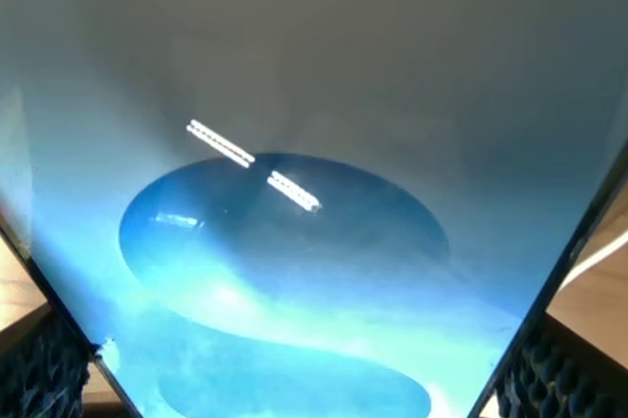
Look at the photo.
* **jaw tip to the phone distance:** 2.1 in
